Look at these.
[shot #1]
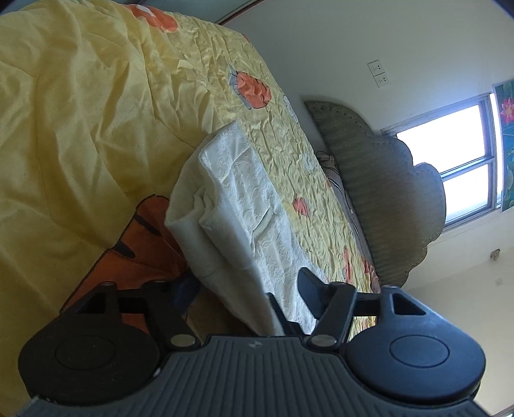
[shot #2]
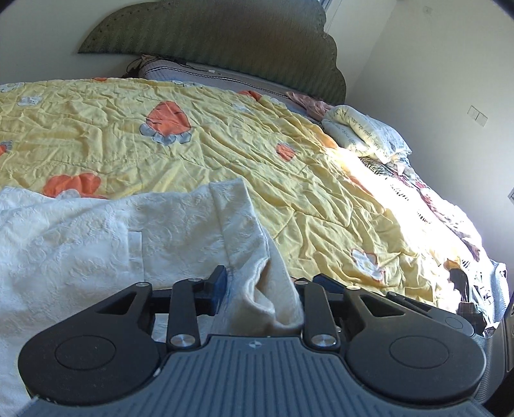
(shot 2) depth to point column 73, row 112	0.322 m
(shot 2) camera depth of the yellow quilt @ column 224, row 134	0.452 m
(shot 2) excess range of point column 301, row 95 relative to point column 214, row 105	0.793 m
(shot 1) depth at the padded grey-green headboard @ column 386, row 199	1.597 m
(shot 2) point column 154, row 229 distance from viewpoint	0.168 m
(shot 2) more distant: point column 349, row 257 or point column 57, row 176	point column 349, row 257
